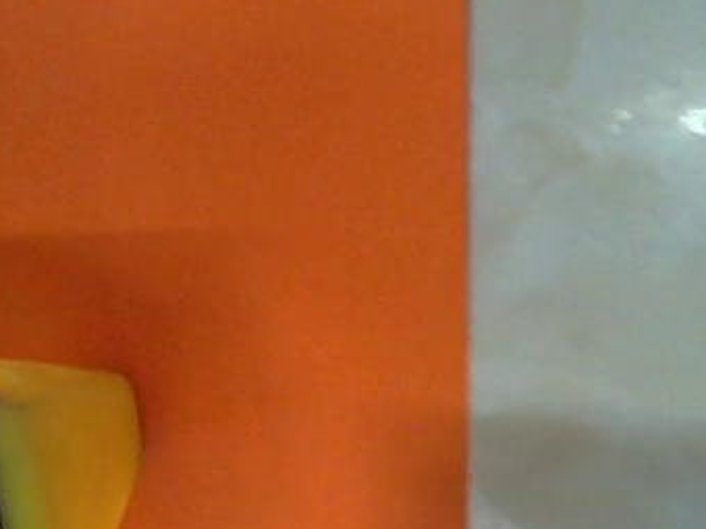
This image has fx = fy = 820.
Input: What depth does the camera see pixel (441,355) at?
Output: As far as I can tell, pixel (441,355) is 102mm from the camera.
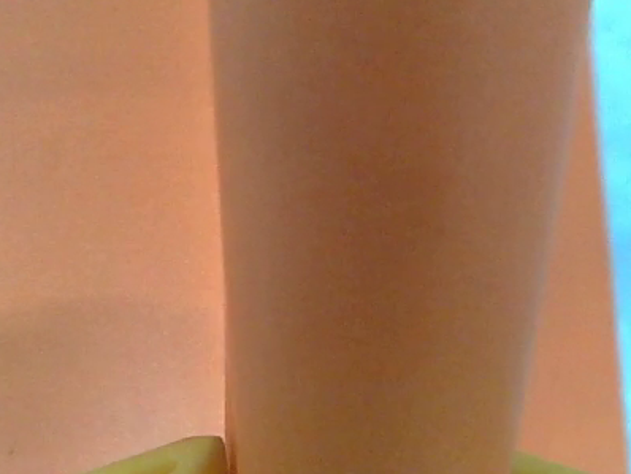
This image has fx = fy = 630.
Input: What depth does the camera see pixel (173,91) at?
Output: As far as I can tell, pixel (173,91) is 90mm from the camera.
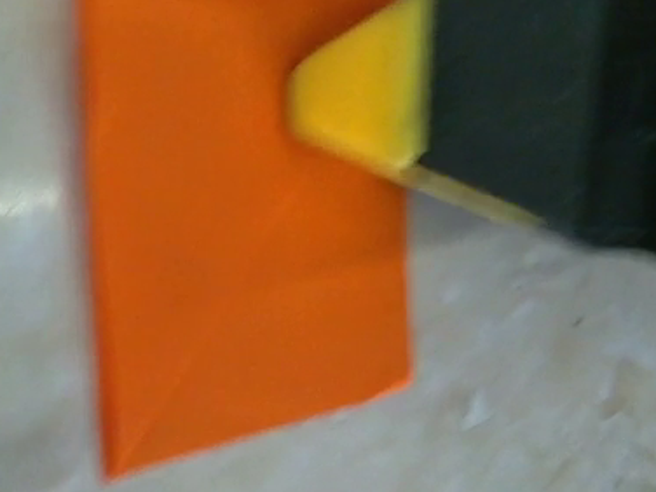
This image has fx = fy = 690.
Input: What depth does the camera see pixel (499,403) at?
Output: As far as I can tell, pixel (499,403) is 236mm from the camera.
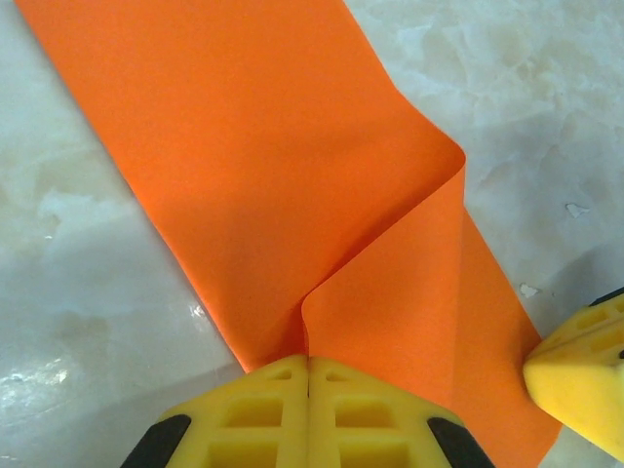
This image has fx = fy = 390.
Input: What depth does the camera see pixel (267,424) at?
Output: As far as I can tell, pixel (267,424) is 74mm from the camera.
